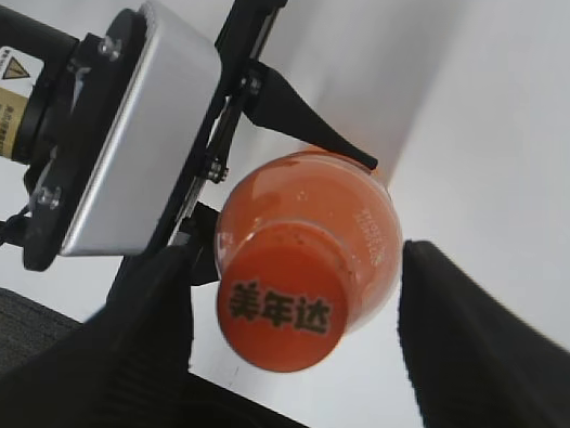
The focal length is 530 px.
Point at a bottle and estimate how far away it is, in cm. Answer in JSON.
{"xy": [308, 231], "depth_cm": 11.8}
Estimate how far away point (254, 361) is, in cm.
11.3
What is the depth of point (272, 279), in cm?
11.1
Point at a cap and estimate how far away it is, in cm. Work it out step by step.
Location: (282, 290)
Endpoints: (282, 223), (282, 371)
Size in the image = 371 − 223 = 148 px
Actual size ≈ 3.1 cm
Depth = focal length × actual size / size in the image = 530 × 3.1 / 148 = 11.1 cm
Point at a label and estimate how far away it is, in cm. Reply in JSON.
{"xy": [14, 70], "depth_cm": 19.3}
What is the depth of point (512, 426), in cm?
6.3
